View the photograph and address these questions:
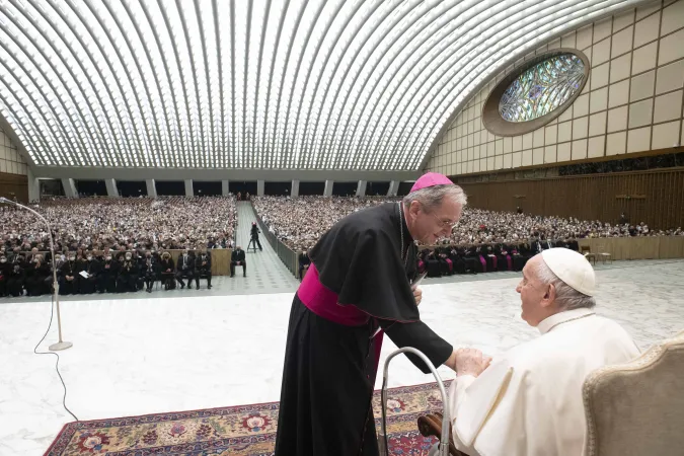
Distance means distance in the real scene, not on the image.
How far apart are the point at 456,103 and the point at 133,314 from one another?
1685 inches

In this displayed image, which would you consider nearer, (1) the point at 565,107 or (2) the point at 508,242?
(2) the point at 508,242

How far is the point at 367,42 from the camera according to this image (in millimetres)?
32875

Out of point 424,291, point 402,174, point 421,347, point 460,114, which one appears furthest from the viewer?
point 402,174

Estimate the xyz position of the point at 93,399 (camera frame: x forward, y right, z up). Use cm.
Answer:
(462, -304, -210)

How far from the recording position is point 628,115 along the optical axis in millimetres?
24281

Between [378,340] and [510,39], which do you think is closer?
[378,340]

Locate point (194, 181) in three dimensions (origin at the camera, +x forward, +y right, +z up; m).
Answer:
(62.31, -24.44, 7.62)

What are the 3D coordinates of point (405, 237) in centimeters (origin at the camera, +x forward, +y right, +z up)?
(228, 39, -6)

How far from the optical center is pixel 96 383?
16.5 ft

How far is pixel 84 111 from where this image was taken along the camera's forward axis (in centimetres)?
4084

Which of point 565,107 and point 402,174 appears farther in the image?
point 402,174

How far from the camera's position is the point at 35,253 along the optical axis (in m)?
12.5

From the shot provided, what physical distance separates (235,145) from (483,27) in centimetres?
3257

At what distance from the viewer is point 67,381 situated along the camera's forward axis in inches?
199

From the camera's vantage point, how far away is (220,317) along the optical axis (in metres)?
7.94

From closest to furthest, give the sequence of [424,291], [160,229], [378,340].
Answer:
[378,340] → [424,291] → [160,229]

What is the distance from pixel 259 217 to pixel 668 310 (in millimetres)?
29463

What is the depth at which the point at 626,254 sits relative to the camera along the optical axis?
1619cm

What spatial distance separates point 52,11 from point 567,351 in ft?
128

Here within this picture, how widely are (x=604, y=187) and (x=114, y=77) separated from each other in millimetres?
42351

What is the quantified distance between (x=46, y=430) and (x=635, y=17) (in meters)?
33.6

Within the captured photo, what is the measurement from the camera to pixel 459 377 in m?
1.89
